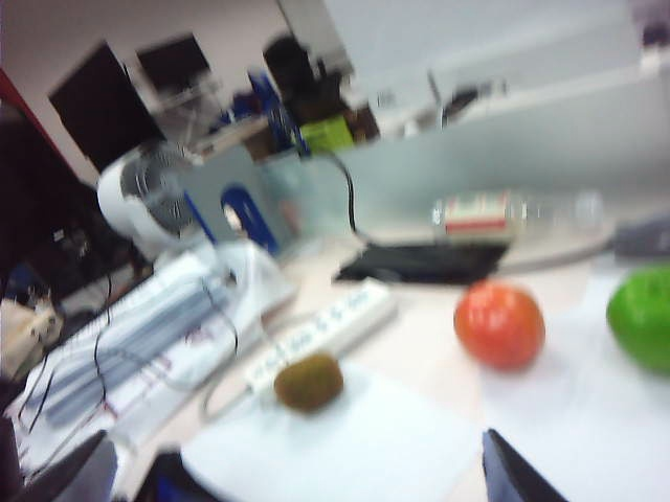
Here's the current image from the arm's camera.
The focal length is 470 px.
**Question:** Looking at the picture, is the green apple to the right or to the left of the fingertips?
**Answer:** right

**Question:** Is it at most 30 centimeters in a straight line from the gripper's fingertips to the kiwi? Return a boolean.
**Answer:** false

